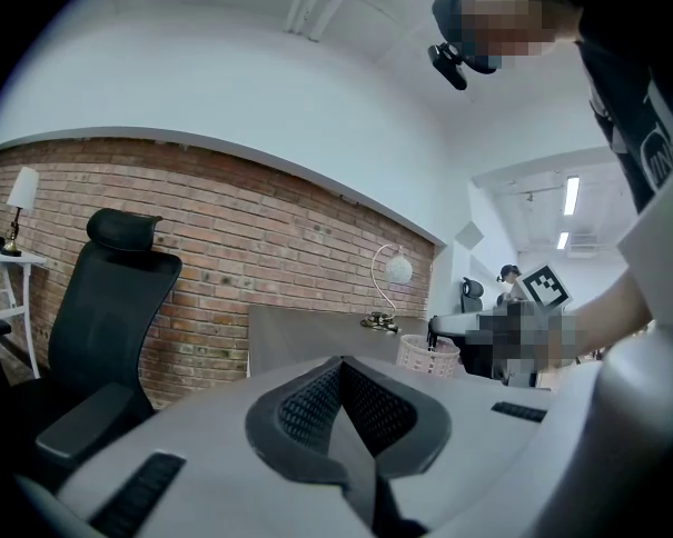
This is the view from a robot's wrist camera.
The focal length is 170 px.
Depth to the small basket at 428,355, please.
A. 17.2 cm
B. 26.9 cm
A
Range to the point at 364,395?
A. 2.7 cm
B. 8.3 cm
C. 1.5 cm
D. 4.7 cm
B
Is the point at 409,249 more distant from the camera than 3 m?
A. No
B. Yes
A
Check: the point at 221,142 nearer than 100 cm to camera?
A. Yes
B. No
A
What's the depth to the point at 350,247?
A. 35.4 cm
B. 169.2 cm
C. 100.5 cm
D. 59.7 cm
C
